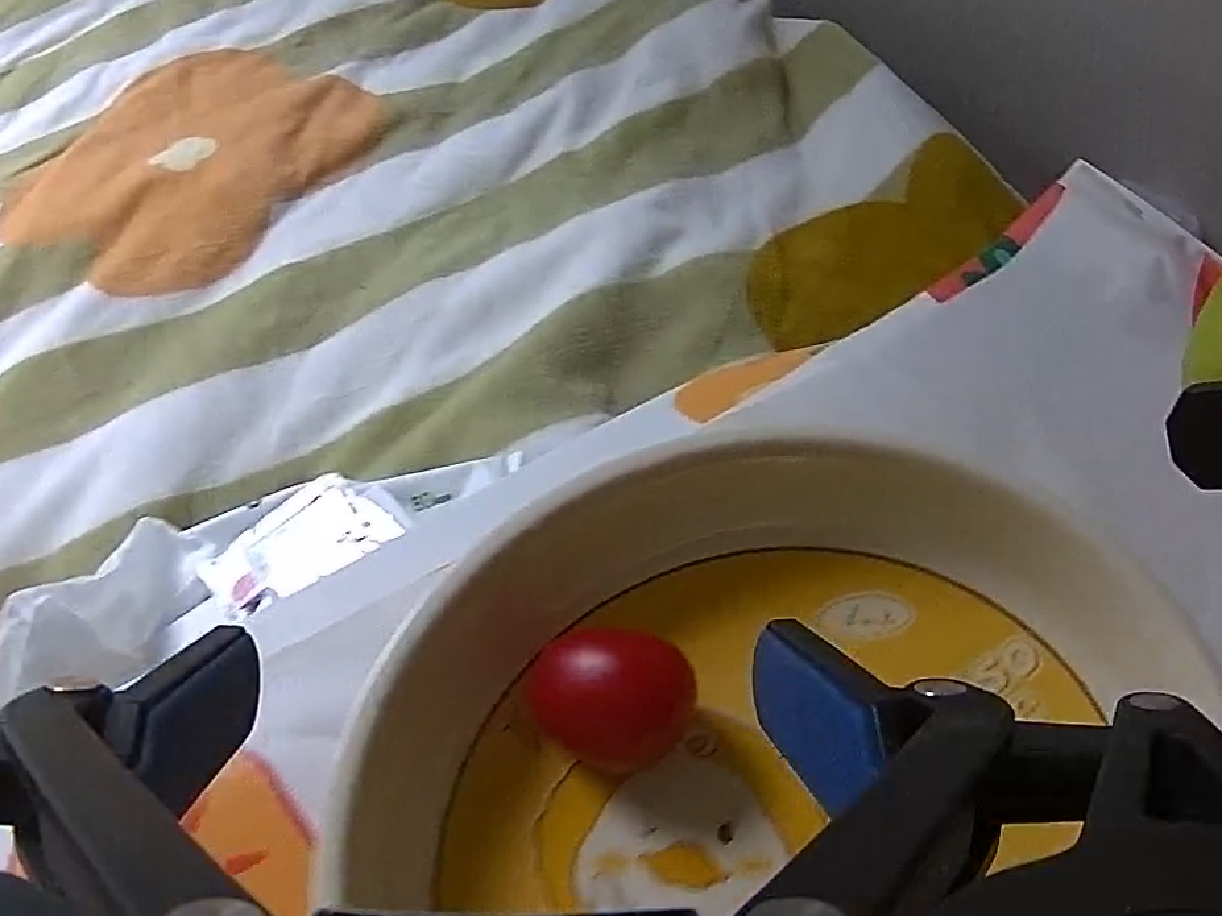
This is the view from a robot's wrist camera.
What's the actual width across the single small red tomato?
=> Approximately 3.5 centimeters.
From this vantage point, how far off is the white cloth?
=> 27.3 centimeters, roughly.
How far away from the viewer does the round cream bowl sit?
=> Roughly 19.3 centimeters from the viewpoint.
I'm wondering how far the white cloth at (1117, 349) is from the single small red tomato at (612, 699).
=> Just about 20.7 centimeters.
